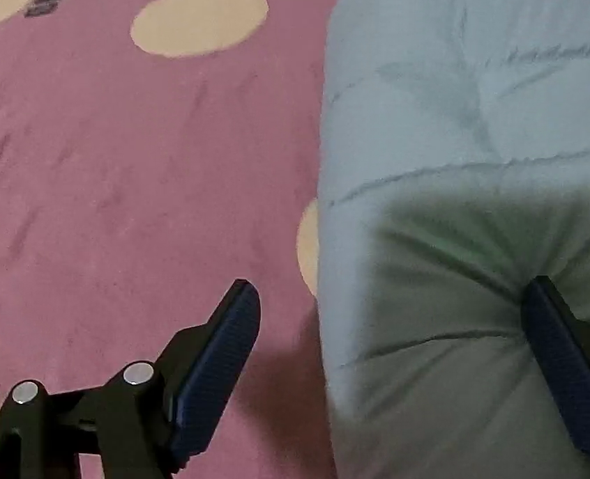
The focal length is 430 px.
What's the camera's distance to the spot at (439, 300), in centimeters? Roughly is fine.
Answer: 10 cm
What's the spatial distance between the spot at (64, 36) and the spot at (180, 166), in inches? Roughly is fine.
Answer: 8 in
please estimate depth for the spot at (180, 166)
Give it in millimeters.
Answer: 212 mm
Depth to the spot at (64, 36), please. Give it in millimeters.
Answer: 286 mm
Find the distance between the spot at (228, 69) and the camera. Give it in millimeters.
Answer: 245 mm
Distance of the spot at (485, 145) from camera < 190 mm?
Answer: yes
